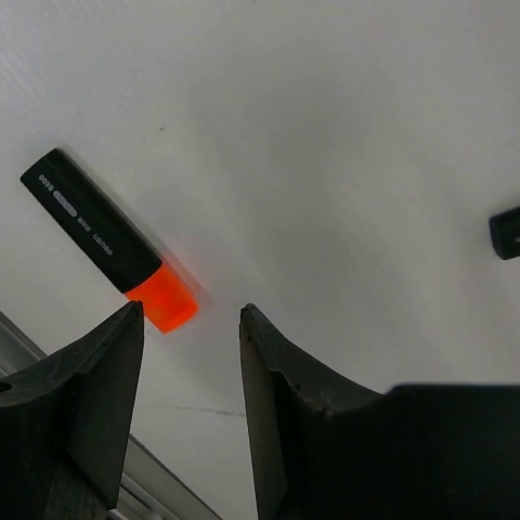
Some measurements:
With the gripper as reference, the cap at <169, 302> sits to the left.
The cap at <169, 302> lies ahead of the gripper tips, along the gripper axis, by 40 mm.
